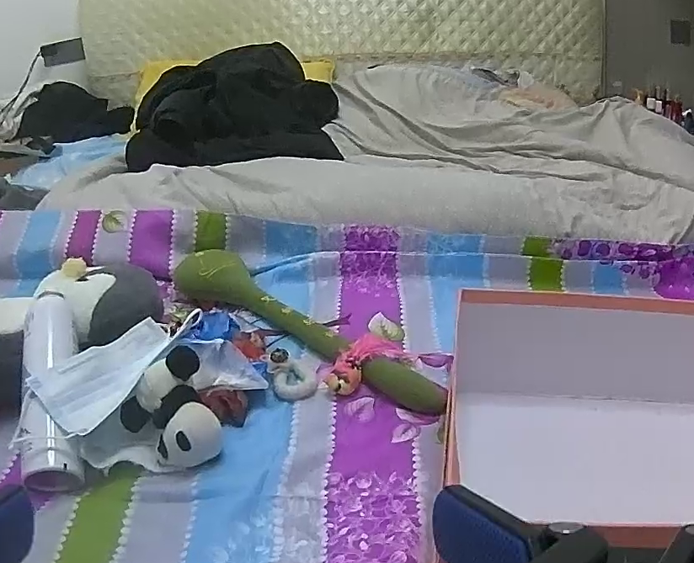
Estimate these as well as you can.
From where this photo was taken, how far away is the long green plush stick near column 309, row 331? Answer: 70.8 centimeters
Tell me which of the blue face mask near column 98, row 378 and point column 139, row 302 sits nearer to the lens. Answer: the blue face mask near column 98, row 378
Let me know the depth of the white spray can near column 48, row 403. Answer: 51.7 centimeters
What's the as-the-crow-flies distance from the white spray can near column 48, row 403 to the blue face mask near column 98, row 378? Answer: 5.8 centimeters
Work out which of point column 260, row 560 and the orange box near column 646, row 428 is closer to the camera. Answer: point column 260, row 560
Answer this for the image: point column 318, row 209 closer to the camera than the small panda plush near column 178, row 416? Answer yes or no. Answer: no
If you measured straight from the small panda plush near column 178, row 416 to the long green plush stick near column 309, row 331 with a ruler, what would you get? Answer: 22.0 centimeters
